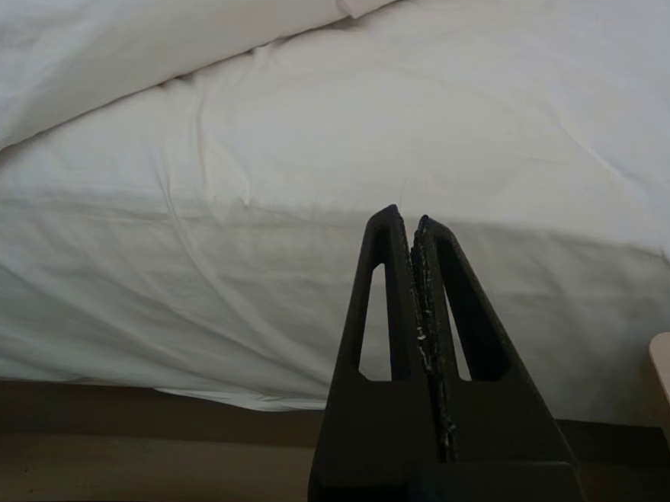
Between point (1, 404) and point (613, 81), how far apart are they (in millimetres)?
951

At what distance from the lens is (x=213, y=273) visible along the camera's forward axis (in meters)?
0.386

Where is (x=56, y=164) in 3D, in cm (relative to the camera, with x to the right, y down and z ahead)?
(-21.2, -6.6, 39.2)

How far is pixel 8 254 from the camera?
1.358 feet

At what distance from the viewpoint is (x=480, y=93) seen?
405 millimetres

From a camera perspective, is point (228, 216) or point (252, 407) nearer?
point (228, 216)

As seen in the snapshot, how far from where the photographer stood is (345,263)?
1.187 ft

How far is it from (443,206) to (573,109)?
0.149 metres

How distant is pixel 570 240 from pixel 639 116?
0.134 metres

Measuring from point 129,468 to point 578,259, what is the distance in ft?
2.346

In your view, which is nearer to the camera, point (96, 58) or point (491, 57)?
point (96, 58)

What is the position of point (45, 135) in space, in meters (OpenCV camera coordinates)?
(-0.224, -0.090, 0.400)

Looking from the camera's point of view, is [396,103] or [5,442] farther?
[5,442]

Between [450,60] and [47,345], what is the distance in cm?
45.8

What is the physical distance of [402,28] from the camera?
0.520m

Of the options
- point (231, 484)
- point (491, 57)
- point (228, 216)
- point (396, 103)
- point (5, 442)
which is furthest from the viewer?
point (5, 442)

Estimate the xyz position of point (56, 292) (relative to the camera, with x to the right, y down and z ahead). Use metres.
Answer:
(-0.230, 0.034, 0.426)

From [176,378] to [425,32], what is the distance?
1.409 feet

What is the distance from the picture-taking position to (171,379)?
479 mm

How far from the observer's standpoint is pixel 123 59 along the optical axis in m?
0.404

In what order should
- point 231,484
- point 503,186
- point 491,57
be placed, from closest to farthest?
point 503,186 → point 491,57 → point 231,484

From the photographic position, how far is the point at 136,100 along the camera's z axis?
422mm

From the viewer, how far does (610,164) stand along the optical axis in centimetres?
33.6
